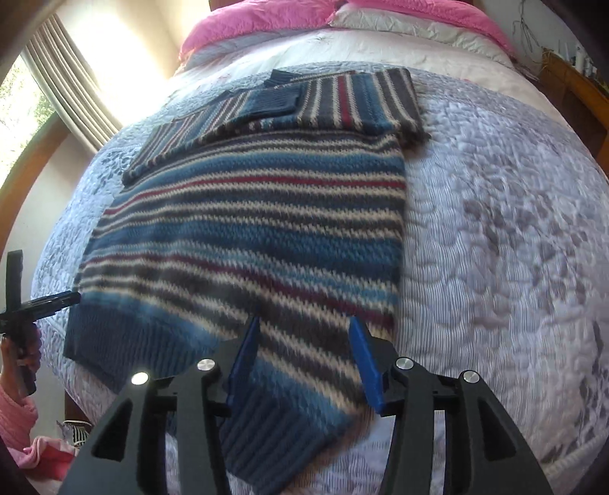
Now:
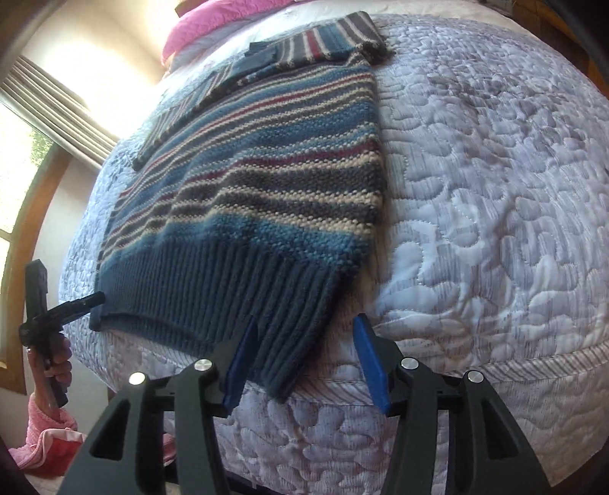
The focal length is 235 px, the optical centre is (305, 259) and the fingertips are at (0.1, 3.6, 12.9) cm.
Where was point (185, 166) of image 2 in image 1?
[177, 227]
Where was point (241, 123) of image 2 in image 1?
[244, 197]
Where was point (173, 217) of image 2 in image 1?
[159, 300]
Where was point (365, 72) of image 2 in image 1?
[398, 176]
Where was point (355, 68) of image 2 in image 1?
[388, 162]
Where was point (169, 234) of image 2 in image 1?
[155, 318]
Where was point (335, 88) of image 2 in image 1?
[361, 191]
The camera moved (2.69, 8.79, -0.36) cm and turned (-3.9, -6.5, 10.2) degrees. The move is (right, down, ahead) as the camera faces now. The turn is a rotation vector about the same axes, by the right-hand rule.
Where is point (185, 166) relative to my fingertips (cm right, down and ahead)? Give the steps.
Same point in image 1: (177, 227)
Lens distortion: too large to triangulate
Depth ≈ 25.0 cm
Right of the camera ≈ -15.0 cm
Down from the camera ≈ -11.7 cm
From the fingertips = (right, down, depth) - fingertips = (-15.0, -11.7, 25.0) - (0.1, 3.6, 12.9) = (-15.1, -15.3, 12.1) cm
If I closed now, would that point be between the fingertips? no
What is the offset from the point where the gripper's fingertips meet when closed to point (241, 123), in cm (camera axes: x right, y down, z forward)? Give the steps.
Same point in image 1: (244, 197)
Lens distortion: too large to triangulate
Depth ≈ 22.6 cm
Right of the camera ≈ -7.3 cm
Down from the camera ≈ -15.5 cm
From the fingertips = (right, down, depth) - fingertips = (-7.3, -15.5, 22.6) - (0.1, 3.6, 12.9) = (-7.4, -19.1, 9.7) cm
If I closed now, would that point be between the fingertips? no
